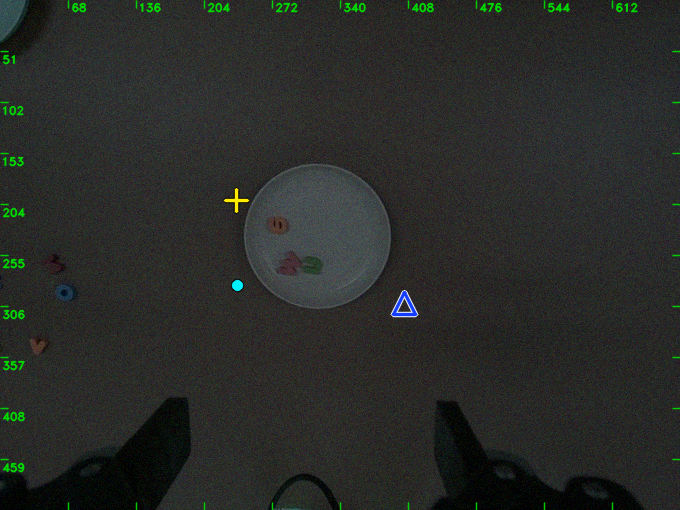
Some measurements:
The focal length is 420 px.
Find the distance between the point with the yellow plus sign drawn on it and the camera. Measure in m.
approximately 0.583 m
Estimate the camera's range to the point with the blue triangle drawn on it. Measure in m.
approximately 0.611 m
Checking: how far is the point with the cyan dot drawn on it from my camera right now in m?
approximately 0.609 m
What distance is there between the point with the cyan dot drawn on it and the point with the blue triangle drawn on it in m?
approximately 0.244 m
